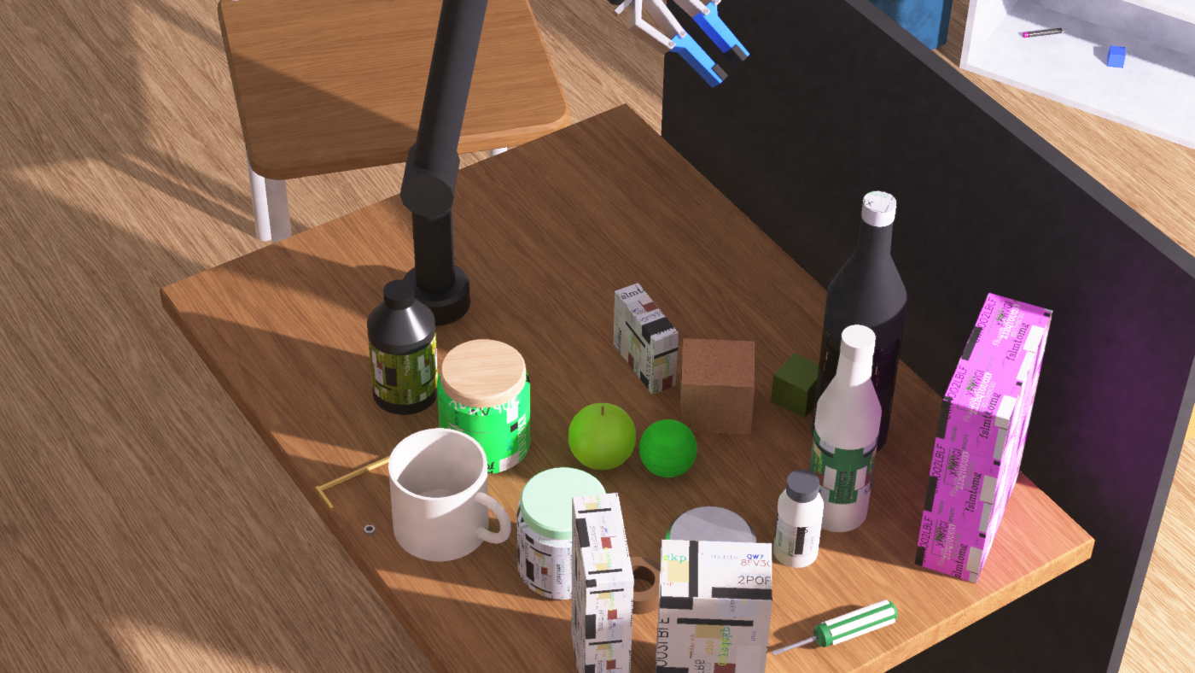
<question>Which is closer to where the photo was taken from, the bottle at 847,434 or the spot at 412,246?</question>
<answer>the bottle at 847,434</answer>
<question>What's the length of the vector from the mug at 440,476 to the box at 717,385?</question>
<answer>approximately 0.28m</answer>
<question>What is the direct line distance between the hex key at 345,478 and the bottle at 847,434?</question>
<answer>approximately 0.49m</answer>
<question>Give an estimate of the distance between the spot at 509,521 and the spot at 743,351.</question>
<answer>approximately 0.31m</answer>
